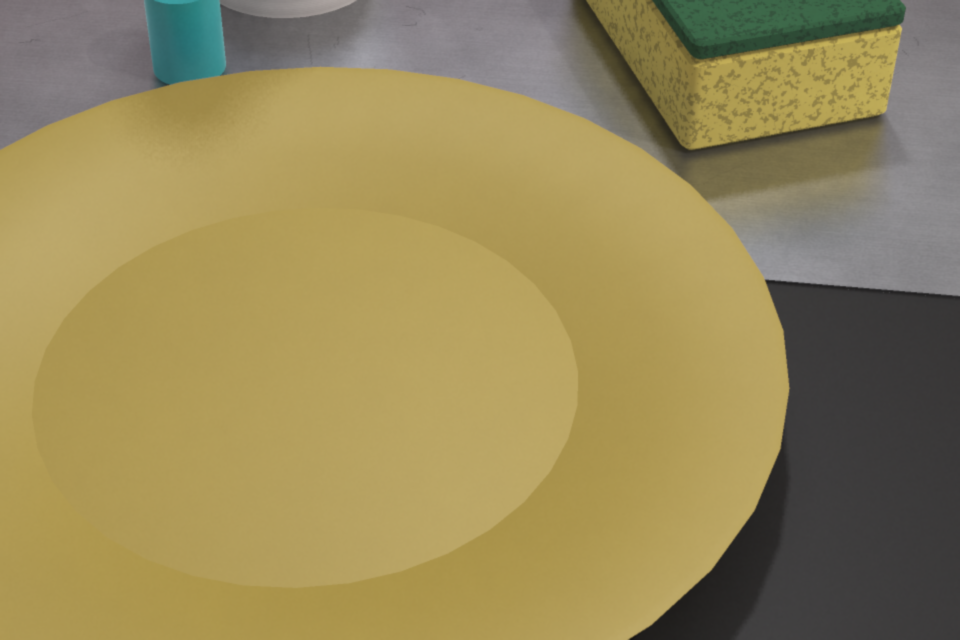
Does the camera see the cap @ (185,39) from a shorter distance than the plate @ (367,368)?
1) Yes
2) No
2)
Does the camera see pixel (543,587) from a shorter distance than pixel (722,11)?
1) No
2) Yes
2)
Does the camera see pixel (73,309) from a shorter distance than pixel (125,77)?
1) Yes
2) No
1)
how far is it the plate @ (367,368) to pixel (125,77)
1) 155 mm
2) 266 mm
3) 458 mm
1)
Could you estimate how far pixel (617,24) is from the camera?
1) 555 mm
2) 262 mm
1)
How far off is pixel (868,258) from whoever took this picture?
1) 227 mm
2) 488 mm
2)
